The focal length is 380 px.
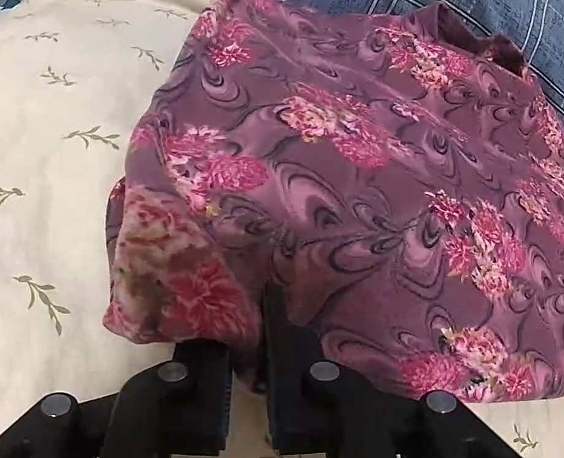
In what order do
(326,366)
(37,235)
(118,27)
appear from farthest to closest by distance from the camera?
(118,27) → (37,235) → (326,366)

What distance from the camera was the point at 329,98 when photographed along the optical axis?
0.184 metres

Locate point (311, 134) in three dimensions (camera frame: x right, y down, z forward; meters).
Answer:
(0.013, -0.041, 0.163)

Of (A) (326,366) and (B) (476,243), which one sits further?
(B) (476,243)

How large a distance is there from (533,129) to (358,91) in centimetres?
18.4

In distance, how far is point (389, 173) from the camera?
0.551ft

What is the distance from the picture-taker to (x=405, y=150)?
0.183m

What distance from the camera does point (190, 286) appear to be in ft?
0.309

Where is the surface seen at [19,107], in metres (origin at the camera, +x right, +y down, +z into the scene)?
(-0.130, -0.059, 0.147)

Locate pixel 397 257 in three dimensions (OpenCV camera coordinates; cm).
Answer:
(4.6, 1.2, 14.5)

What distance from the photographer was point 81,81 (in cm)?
17.1

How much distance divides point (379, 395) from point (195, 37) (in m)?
0.179

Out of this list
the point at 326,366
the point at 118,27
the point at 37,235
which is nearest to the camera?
the point at 326,366

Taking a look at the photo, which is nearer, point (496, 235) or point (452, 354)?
point (452, 354)

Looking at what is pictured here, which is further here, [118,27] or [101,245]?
[118,27]

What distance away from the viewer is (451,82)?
24.4 cm

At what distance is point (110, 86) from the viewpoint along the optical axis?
0.580 feet

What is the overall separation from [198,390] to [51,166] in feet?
0.400

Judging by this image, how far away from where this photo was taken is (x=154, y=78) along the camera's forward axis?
19.1 cm

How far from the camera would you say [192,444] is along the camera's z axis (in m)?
0.066

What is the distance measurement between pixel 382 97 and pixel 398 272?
0.118 meters

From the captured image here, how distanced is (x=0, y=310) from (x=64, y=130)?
0.092 metres

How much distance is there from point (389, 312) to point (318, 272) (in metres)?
0.031
